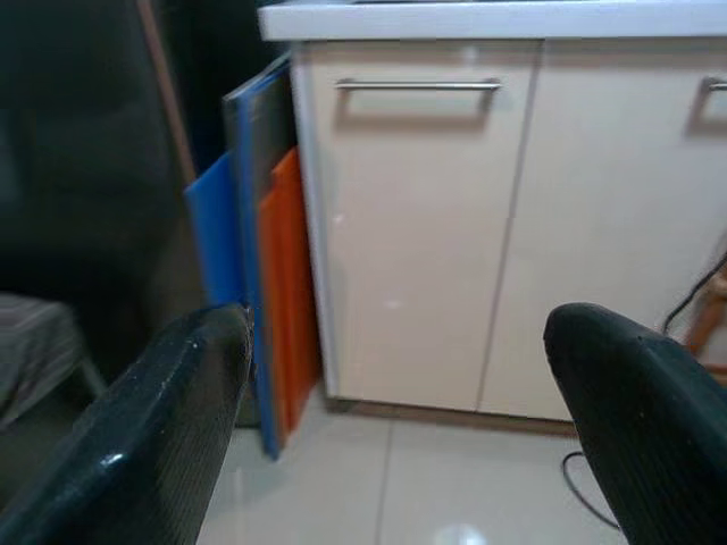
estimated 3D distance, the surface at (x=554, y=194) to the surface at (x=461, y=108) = 17.9 centimetres
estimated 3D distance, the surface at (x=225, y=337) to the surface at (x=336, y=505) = 87.1 centimetres
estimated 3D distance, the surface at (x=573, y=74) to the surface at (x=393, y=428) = 72.5 centimetres
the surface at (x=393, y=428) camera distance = 96.8 centimetres
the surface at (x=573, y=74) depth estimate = 55.2 centimetres
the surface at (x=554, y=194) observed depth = 64.1 centimetres
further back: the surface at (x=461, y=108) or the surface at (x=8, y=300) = the surface at (x=8, y=300)
